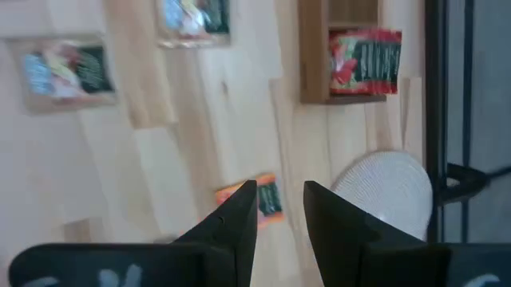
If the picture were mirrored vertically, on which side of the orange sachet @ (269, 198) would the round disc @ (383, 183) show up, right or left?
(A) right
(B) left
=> A
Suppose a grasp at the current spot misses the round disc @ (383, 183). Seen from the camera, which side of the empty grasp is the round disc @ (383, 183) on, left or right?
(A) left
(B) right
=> B
